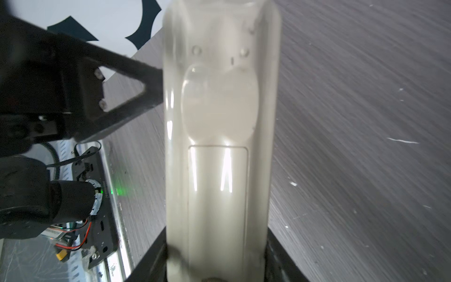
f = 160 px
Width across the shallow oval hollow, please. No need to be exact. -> Around 3 centimetres
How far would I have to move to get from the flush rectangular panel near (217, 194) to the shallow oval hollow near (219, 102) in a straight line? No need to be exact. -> Around 3 centimetres
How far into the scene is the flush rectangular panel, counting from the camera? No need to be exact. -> Around 6 centimetres
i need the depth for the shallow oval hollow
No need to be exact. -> Around 6 centimetres
